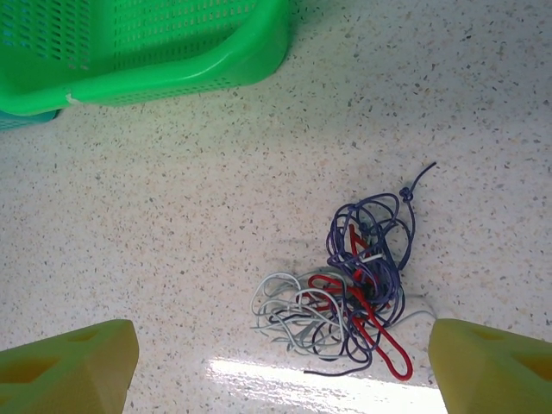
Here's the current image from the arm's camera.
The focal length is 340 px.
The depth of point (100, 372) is 3 inches.
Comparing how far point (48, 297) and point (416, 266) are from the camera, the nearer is point (416, 266).
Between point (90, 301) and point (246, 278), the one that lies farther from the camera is point (90, 301).
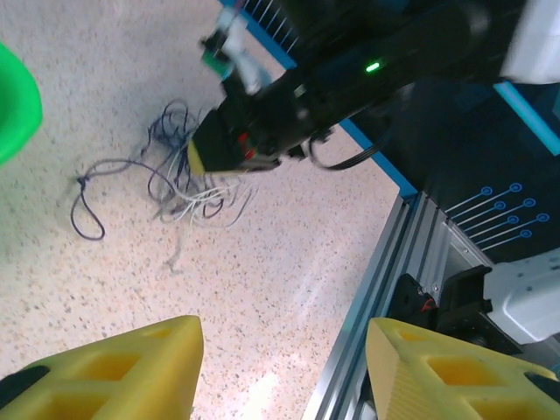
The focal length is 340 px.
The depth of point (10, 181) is 11 inches.
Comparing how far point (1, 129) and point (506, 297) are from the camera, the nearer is point (1, 129).
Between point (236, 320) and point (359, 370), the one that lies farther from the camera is point (359, 370).
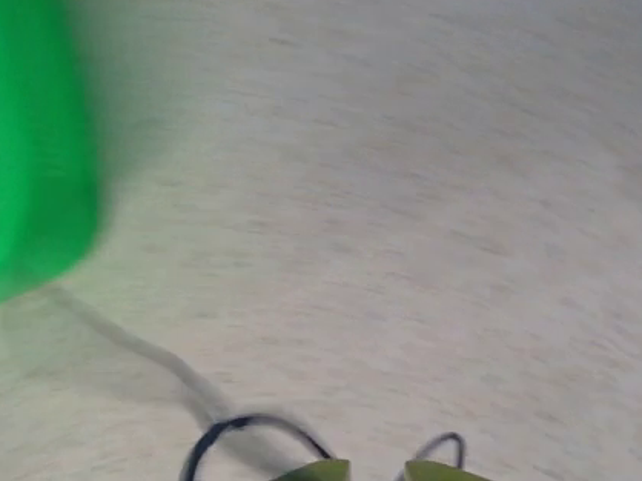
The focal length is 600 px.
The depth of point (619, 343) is 10 inches.
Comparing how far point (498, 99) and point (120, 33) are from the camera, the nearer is point (498, 99).
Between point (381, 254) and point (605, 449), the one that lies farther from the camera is point (381, 254).
